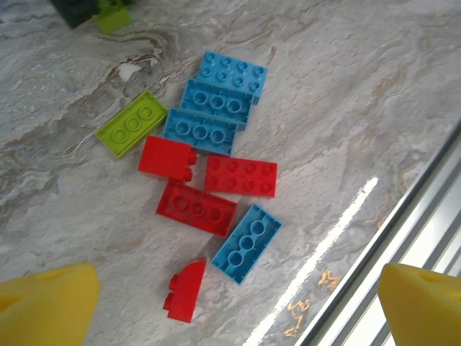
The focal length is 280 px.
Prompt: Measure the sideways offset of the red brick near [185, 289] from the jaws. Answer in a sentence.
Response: Compared with the fingertips, the red brick near [185, 289] sits off to the side by 4.0 centimeters to the left.

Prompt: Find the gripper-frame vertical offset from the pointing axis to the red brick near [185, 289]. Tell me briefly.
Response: Go 10.6 centimeters down.

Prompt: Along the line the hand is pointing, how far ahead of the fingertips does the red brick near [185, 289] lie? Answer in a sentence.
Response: The red brick near [185, 289] lies ahead of the gripper tips, along the gripper axis, by 9.1 centimeters.

